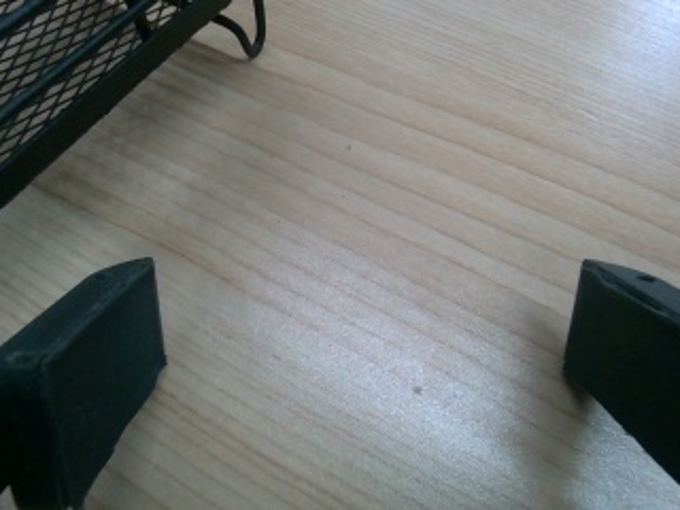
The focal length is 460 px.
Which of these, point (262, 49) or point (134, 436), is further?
point (262, 49)

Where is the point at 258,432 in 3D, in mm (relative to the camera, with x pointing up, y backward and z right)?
(-35, -90, -16)

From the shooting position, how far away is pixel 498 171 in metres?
0.12

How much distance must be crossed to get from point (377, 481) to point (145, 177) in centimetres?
9.0

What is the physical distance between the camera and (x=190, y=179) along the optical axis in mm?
118

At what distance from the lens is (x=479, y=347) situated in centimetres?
10.0

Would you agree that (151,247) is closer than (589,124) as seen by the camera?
Yes

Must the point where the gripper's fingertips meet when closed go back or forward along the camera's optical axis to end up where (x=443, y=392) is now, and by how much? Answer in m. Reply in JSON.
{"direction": "back", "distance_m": 0.017}

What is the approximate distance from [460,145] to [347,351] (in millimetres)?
65

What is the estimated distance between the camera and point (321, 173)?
0.12 m

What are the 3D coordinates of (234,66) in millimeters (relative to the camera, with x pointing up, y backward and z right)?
(57, -137, -32)

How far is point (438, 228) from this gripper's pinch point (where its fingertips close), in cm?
2.3

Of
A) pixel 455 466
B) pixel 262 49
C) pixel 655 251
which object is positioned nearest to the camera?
pixel 455 466

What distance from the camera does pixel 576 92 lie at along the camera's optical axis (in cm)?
13.6

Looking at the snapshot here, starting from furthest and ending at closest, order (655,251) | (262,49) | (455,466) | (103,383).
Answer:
(262,49)
(655,251)
(455,466)
(103,383)

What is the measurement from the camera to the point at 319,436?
9.1 centimetres

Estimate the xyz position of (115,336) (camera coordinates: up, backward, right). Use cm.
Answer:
(-1.2, -6.8, -3.4)

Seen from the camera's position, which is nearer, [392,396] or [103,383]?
[103,383]

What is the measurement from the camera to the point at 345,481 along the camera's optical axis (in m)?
0.09

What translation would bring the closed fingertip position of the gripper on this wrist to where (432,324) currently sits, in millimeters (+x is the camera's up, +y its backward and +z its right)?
(-9, 11, 16)

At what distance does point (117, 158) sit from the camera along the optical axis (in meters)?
0.12

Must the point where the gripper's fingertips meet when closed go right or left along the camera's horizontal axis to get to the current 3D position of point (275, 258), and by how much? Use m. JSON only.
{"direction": "left", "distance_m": 0.020}

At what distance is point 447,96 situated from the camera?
0.439ft

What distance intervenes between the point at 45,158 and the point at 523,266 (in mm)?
103

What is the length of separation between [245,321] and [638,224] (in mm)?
98

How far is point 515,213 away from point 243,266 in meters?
0.07

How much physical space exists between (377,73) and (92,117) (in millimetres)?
82
